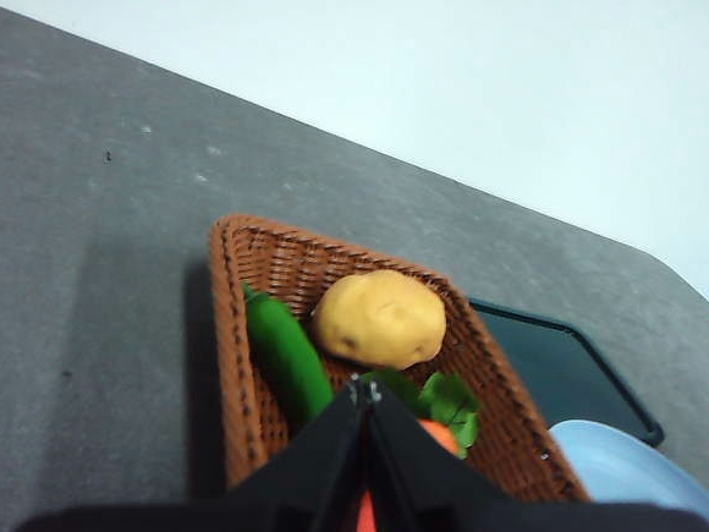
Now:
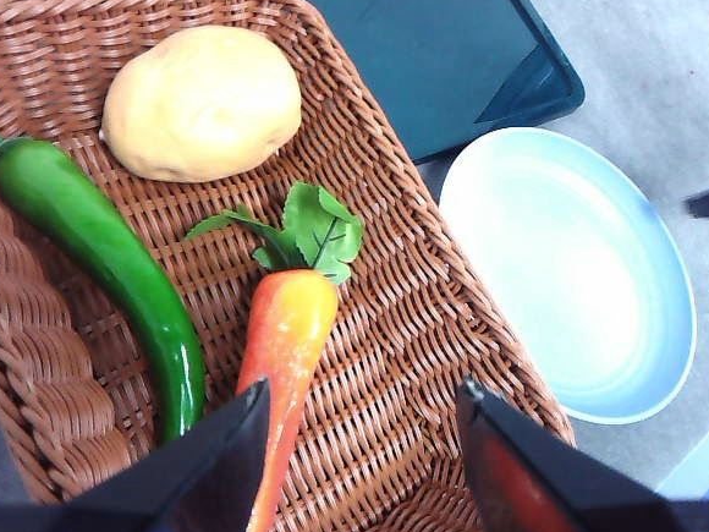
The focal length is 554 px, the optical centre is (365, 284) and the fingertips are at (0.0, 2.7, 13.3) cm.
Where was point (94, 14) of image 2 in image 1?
[332, 252]
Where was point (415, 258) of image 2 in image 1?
[523, 458]
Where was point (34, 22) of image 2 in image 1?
[298, 244]
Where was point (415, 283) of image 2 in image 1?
[521, 481]
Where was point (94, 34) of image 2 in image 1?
[325, 263]
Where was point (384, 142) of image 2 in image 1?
[503, 370]
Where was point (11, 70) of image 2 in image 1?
[272, 266]
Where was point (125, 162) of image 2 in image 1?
[322, 332]
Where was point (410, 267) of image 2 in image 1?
[518, 467]
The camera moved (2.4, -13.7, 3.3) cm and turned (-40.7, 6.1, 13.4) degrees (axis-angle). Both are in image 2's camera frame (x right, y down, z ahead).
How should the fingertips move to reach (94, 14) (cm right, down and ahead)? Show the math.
Same point in image 1: (332, 252)
Lens distortion: small
With the camera's turn undone = (332, 252) rotated by (40.7, -6.1, -13.4) degrees = (176, -228)
Disparity in y = -228 − 14 = -242 px
Pixels from centre = -228 − 284 = -512 px
Depth = (focal length × move down − pixels from centre × move ahead) ÷ disparity = (554 × (-13.7) − (-512) × 3.3) ÷ (-242) = (-7589.8 − (-1689.6)) ÷ (-242) = -5900.2 ÷ (-242) = 24.4 cm
Right of the camera ≈ -11.8 cm
Down from the camera ≈ -11.8 cm
Offset = (right, down, depth) − fingertips = (-11.8, -11.8, 24.4) − (0.0, 2.7, 13.3) = (-11.8, -14.5, 11.1) cm
Between the fingers? no
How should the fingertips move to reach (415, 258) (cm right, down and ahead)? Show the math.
Same point in image 1: (523, 458)
Lens distortion: small
With the camera's turn undone = (523, 458) rotated by (40.7, -6.1, -13.4) degrees = (454, 12)
Disparity in y = 12 − 258 = -246 px
Pixels from centre = 12 − 284 = -272 px
Depth = (focal length × move down − pixels from centre × move ahead) ÷ disparity = (554 × (-13.7) − (-272) × 3.3) ÷ (-246) = (-7589.8 − (-897.6)) ÷ (-246) = -6692.2 ÷ (-246) = 27.2 cm
Right of the camera = (x − centre x) × depth ÷ focal length = (415 − 365) × 27.2 ÷ 554 = 2.5 cm
Down from the camera = (y − centre y) × depth ÷ focal length = (258 − 284) × 27.2 ÷ 554 = -1.3 cm
Offset = (right, down, depth) − fingertips = (2.5, -1.3, 27.2) − (0.0, 2.7, 13.3) = (2.5, -4.0, 13.9) cm
Between the fingers? no
